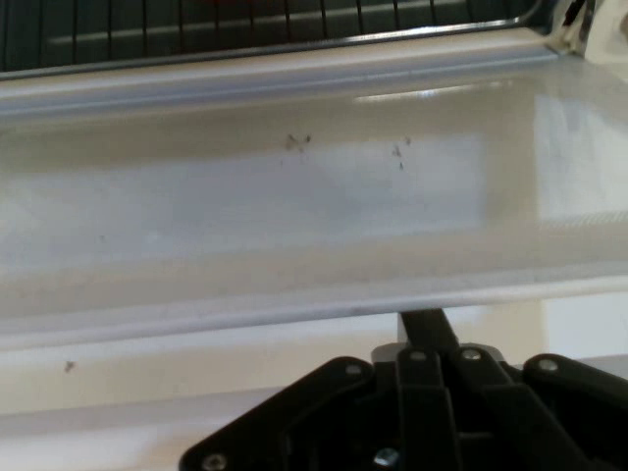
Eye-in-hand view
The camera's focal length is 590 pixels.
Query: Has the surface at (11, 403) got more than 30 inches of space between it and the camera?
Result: nope
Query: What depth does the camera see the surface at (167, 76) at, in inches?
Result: 15
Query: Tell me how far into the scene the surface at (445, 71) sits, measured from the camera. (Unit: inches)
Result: 16
